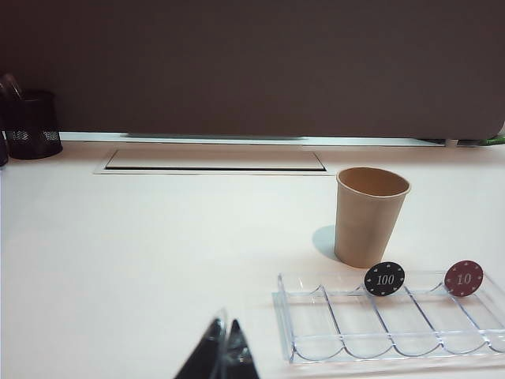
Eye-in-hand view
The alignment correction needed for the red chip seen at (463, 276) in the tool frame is 20 centimeters right and 16 centimeters down.
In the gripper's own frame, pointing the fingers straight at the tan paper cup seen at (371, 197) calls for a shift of 11 centimeters right and 9 centimeters down.
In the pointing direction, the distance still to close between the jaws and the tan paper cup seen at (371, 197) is 23 centimeters.
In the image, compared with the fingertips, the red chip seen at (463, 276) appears higher.
